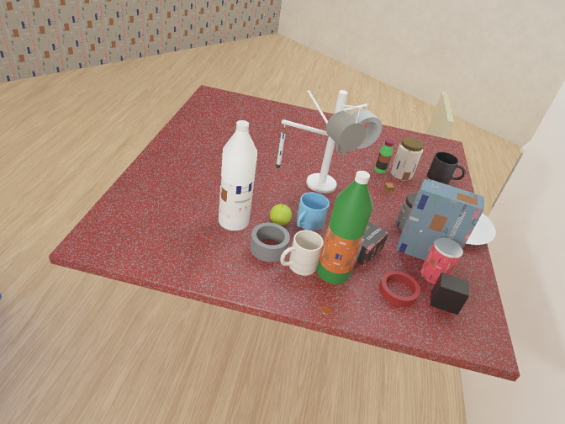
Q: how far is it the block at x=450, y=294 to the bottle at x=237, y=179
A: 59 centimeters
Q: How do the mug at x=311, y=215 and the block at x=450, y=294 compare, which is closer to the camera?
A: the block
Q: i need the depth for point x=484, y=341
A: 106 centimeters
